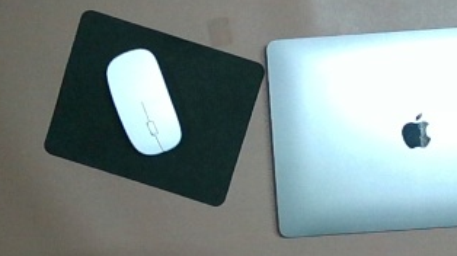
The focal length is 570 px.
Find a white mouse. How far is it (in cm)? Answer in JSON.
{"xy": [140, 96], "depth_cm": 58.9}
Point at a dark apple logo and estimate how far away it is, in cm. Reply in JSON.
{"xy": [415, 136], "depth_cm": 60.3}
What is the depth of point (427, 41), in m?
0.596
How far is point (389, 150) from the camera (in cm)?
60.5
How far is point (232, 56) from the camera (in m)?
0.605
